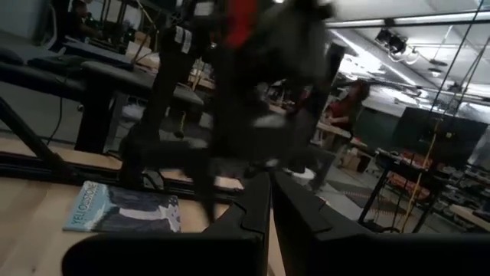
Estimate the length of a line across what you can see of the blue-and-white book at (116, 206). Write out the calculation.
Physical size ≈ 22.1 cm
Edges: (73, 206), (178, 206)
Size in the image = 178 − 73 = 105 px
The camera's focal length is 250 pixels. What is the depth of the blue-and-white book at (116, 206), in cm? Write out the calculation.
Distance from the camera = focal length × physical size ÷ size in the image = 250 × 22.1 ÷ 105 = 52.6 cm
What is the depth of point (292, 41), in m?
0.201
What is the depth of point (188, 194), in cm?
69.8
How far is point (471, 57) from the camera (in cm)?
368.5
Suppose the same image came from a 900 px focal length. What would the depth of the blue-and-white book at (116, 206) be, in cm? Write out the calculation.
Distance from the camera = focal length × physical size ÷ size in the image = 900 × 22.1 ÷ 105 = 189.4 cm
